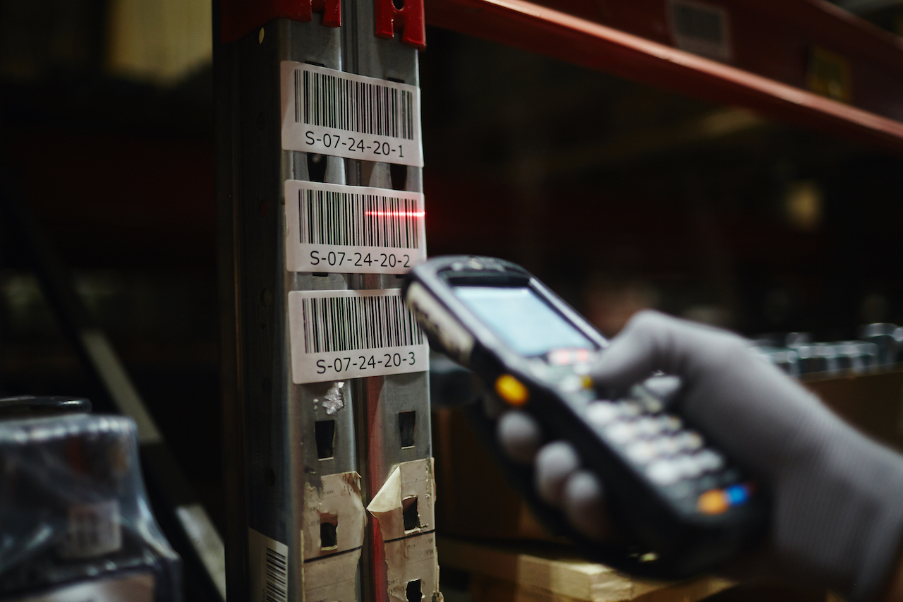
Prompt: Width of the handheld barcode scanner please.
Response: around 7.0 centimeters

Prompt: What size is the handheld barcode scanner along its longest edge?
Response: around 18.7 centimeters

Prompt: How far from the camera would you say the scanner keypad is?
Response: around 34.0 centimeters

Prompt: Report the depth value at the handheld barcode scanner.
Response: around 32.9 centimeters

